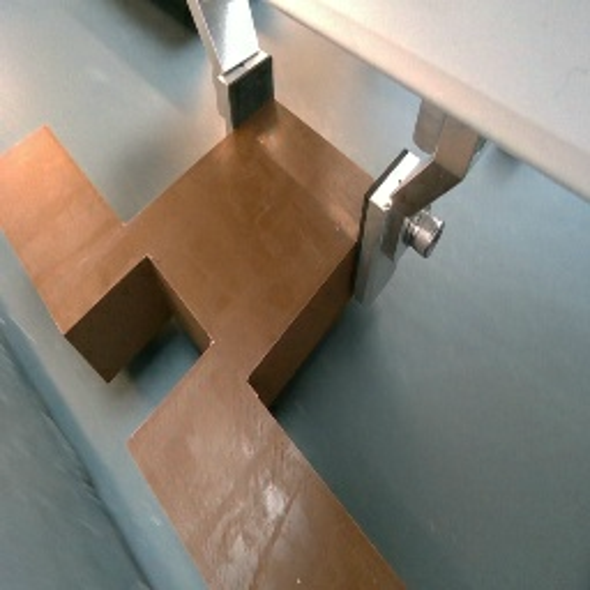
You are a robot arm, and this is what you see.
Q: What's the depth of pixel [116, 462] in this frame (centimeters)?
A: 13.1 cm
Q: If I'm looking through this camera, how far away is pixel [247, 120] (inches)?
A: 5.9 in
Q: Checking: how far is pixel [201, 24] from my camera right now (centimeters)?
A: 13.5 cm
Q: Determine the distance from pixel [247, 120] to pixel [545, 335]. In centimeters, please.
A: 14.0 cm
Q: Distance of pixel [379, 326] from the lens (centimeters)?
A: 15.0 cm
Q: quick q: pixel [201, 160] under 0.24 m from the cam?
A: Yep
